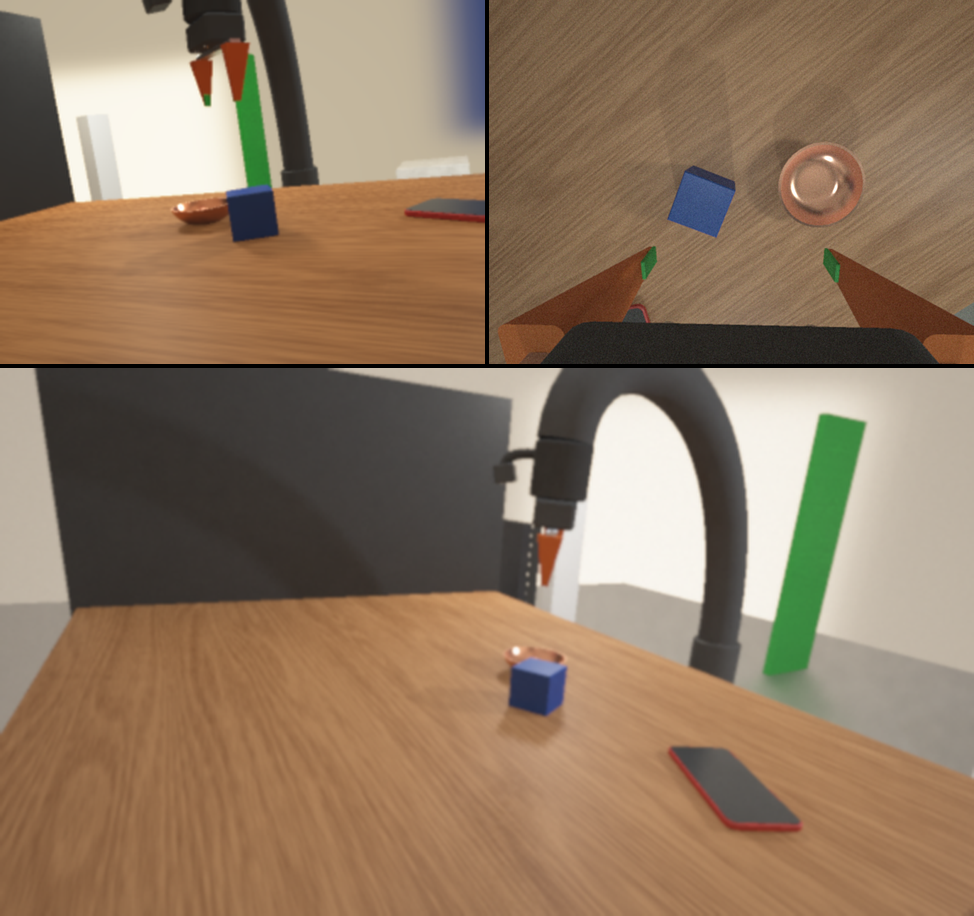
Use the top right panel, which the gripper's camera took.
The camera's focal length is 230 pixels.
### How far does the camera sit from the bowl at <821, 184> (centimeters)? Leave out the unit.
28.6

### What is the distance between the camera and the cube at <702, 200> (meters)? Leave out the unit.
0.235

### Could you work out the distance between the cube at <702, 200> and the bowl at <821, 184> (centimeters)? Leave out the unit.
15.5

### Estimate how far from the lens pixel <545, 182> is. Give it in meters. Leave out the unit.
0.288

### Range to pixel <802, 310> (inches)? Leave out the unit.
12.7

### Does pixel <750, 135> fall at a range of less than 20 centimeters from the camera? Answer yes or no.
No.

